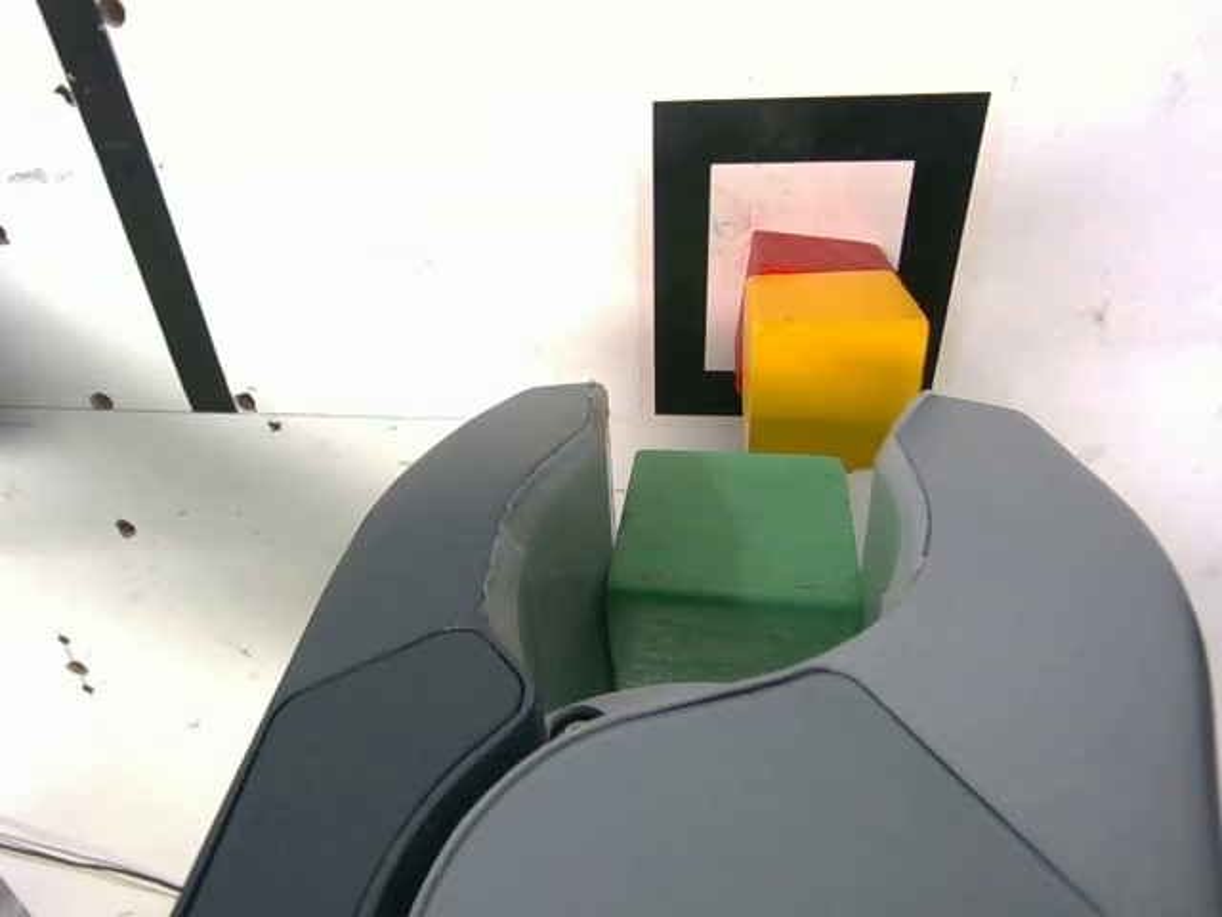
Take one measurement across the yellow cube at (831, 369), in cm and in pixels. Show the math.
Physical size ≈ 4.1 cm
Edge pixels: (746, 368), (921, 371)
Apparent size = √((921 − 746)² + (371 − 368)²) = 175 px
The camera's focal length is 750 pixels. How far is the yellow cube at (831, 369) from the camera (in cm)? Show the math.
Distance = focal length × physical size / apparent size = 750 × 4.1 / 175 = 17.6 cm
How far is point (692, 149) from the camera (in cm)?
23.0
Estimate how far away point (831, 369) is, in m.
0.177
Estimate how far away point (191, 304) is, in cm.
27.8
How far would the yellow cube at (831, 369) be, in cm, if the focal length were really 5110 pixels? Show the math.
Distance = focal length × physical size / apparent size = 5110 × 4.1 / 175 = 119.7 cm
